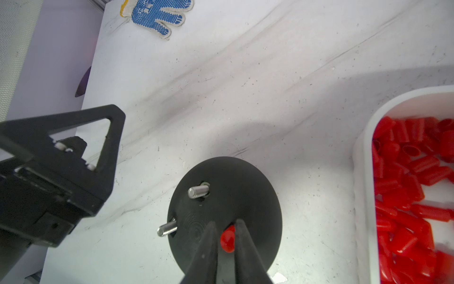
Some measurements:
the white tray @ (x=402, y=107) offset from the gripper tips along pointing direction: 8 centimetres.
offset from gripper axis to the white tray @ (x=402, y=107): Right: 16 centimetres; up: 5 centimetres.
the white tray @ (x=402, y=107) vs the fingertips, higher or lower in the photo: Higher.
